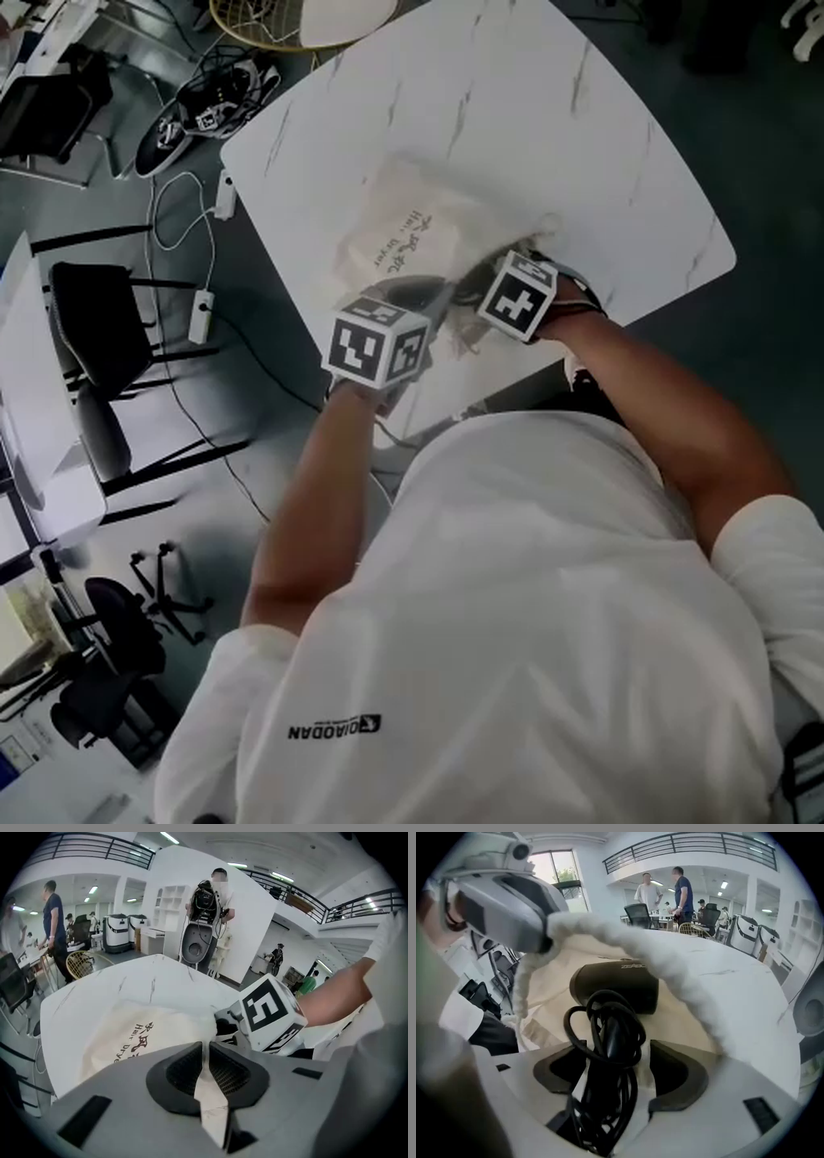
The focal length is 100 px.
the spot at x=616, y=913 depth estimate: 421 centimetres
the spot at x=666, y=911 distance from viewpoint: 143 centimetres
direct distance the spot at x=636, y=908–the spot at x=616, y=913: 388 centimetres
closest between the spot at x=649, y=931 and the spot at x=636, y=908: The spot at x=649, y=931
camera depth of the spot at x=700, y=952: 25 centimetres
the spot at x=572, y=908/the spot at x=656, y=913 farther from lens: The spot at x=572, y=908
